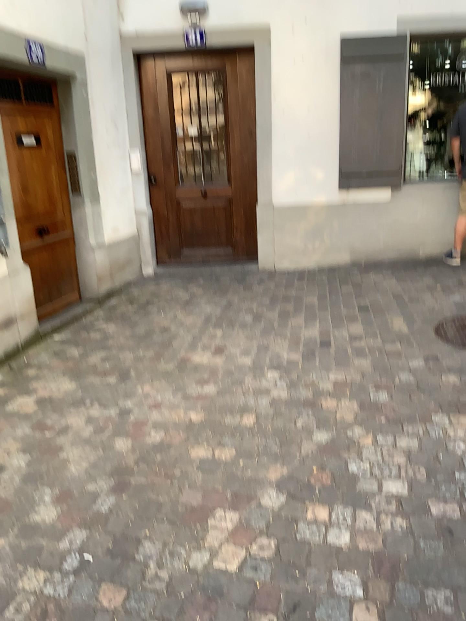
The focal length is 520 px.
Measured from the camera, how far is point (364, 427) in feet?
8.20

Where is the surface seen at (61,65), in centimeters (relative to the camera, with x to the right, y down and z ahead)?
(-139, -195, 417)

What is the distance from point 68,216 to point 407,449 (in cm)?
351

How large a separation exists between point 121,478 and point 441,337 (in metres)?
2.19

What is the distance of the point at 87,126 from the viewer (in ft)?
14.8

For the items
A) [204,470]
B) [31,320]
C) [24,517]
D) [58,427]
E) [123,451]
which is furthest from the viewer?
[31,320]

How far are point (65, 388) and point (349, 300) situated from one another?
90.4 inches

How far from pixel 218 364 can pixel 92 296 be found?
200cm

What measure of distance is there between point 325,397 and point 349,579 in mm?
1166

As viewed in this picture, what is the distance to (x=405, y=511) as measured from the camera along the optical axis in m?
1.97

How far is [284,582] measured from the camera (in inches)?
66.9

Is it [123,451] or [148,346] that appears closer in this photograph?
[123,451]

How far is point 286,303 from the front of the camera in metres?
4.30

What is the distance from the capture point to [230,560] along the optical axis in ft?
5.91

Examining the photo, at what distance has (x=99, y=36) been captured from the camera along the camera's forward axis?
4.62 metres

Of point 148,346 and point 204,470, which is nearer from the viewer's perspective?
point 204,470

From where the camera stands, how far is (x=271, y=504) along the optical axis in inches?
80.6

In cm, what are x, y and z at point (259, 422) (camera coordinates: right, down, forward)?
(13, 57, 261)

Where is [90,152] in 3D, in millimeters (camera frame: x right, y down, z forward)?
(-1272, -1376, 4582)

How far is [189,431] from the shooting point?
8.44 ft

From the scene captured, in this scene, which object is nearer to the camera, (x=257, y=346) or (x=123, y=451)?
(x=123, y=451)

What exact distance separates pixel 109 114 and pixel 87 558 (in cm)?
422

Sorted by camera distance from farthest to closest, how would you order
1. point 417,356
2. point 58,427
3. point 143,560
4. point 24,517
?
point 417,356, point 58,427, point 24,517, point 143,560
